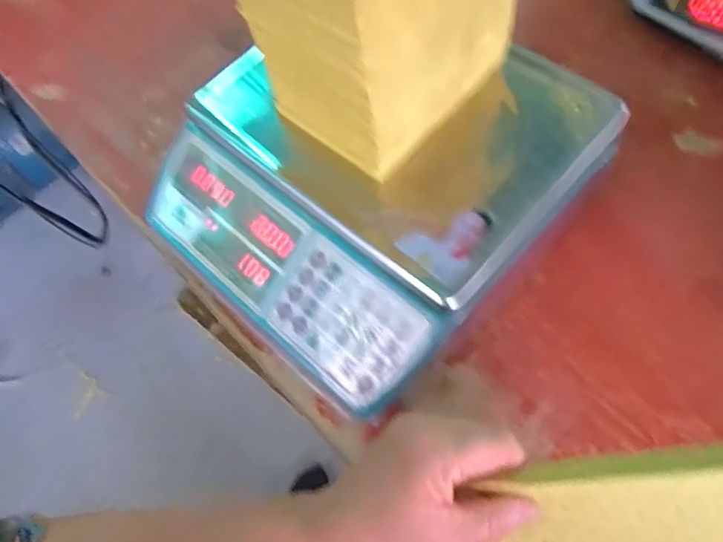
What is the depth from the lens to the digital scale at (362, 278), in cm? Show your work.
Opposite edges: (586, 77), (313, 384)
True span across the view ≈ 35.4 cm
Span in pixels = √((586 − 313)² + (384 − 77)²) = 411 px
Focal length ≈ 560 px
Distance from the camera = focal length × true span / span in pixels = 560 × 35.4 / 411 = 48.2 cm
